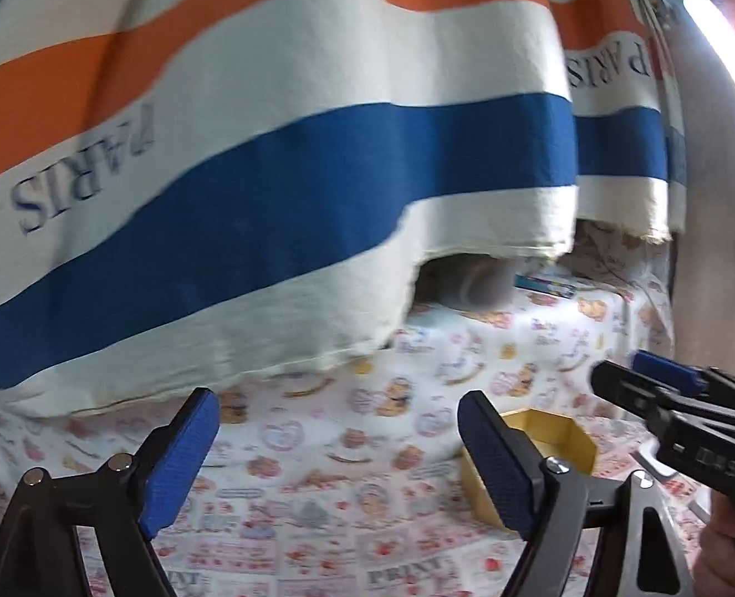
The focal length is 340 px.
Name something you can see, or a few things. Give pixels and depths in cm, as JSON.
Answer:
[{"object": "tray", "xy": [568, 443], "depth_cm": 27.7}, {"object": "striped cloth marked PARIS", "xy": [227, 152], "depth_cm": 13.0}]

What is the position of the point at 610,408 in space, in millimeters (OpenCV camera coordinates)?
(315, 138, 339)

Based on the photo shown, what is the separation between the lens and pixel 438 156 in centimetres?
21.9

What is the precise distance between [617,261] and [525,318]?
254 millimetres

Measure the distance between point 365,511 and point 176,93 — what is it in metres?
0.324

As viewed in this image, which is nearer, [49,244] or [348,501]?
[49,244]

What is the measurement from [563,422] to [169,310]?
1.123ft

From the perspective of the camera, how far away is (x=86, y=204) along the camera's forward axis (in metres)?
0.157

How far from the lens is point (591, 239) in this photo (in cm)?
41.4

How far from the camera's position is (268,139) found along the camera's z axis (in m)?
0.130

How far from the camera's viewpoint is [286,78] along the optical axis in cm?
12.4

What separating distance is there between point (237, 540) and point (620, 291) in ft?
1.475

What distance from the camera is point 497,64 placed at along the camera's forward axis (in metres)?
0.180

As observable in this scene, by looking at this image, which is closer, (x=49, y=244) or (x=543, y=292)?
(x=49, y=244)

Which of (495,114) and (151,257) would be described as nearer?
(151,257)

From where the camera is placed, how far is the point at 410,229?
8.31 inches

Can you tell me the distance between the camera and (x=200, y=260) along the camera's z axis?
13.8 cm

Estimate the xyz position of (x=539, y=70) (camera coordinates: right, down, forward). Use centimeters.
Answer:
(12.1, -15.3, 17.1)
